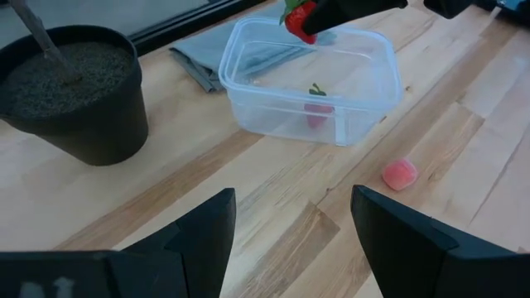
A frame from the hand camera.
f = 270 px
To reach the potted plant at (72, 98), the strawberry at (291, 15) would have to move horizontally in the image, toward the left.
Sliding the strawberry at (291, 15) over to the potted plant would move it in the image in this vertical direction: down.
